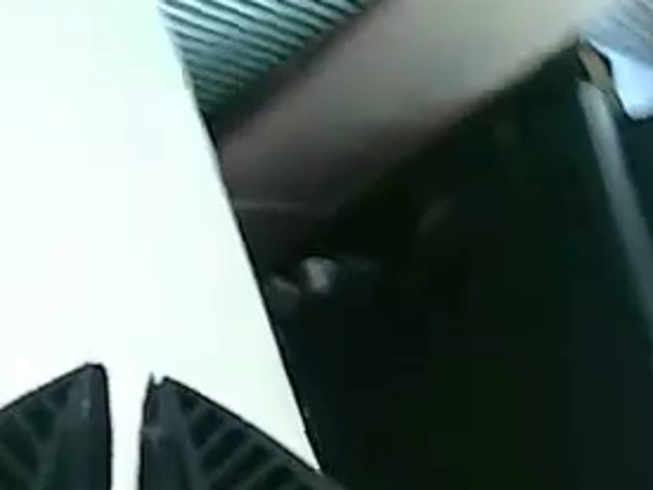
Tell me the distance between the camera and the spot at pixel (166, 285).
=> 54.4 centimeters.
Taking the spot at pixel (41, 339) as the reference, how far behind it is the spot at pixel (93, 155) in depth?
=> 8.2 centimeters.
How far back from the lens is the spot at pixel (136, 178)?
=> 56.2 centimeters.
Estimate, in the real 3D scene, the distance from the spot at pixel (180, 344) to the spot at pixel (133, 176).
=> 9.6 centimeters.
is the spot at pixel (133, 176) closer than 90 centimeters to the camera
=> Yes.
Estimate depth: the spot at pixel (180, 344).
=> 53.4 centimeters.
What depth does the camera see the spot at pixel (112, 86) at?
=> 58.1 centimeters.
